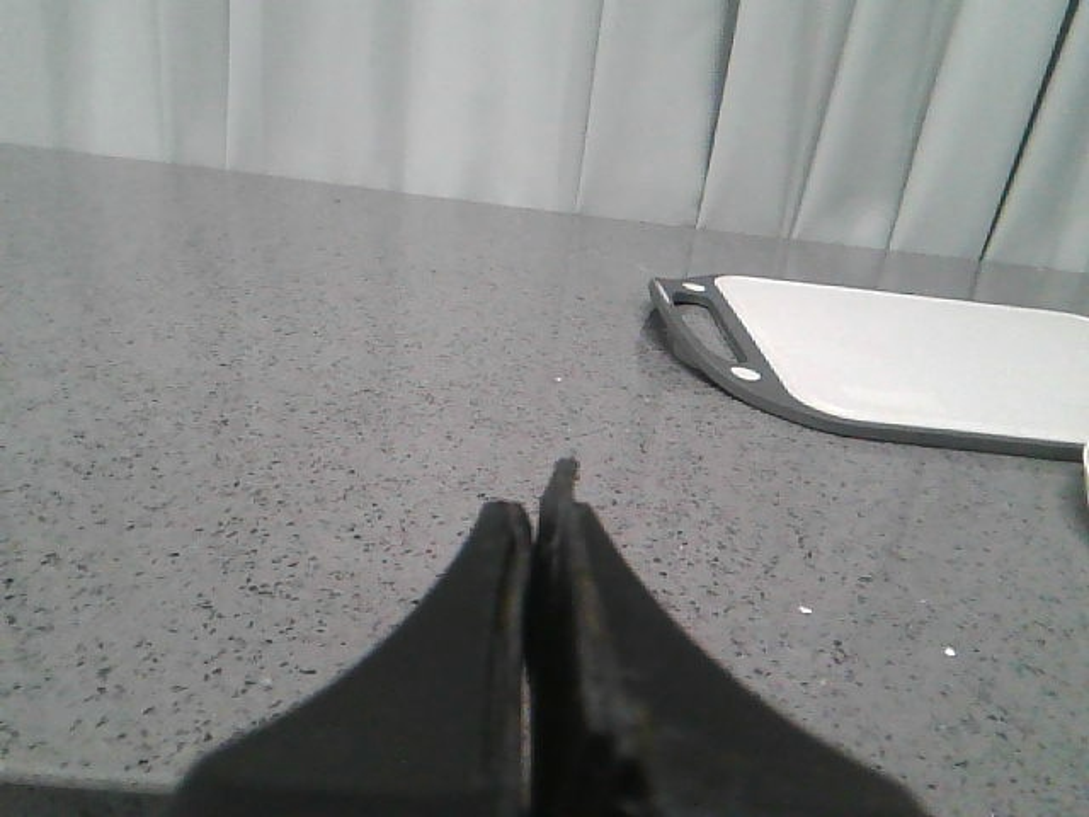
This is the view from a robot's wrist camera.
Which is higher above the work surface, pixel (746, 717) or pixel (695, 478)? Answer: pixel (746, 717)
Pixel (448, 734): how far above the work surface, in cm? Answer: 11.4
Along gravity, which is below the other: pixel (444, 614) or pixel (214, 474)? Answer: pixel (214, 474)
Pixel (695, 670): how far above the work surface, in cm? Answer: 11.1
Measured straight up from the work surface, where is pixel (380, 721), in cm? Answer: 11.4
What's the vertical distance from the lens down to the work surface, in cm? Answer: 16.5
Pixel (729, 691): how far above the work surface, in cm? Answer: 11.2
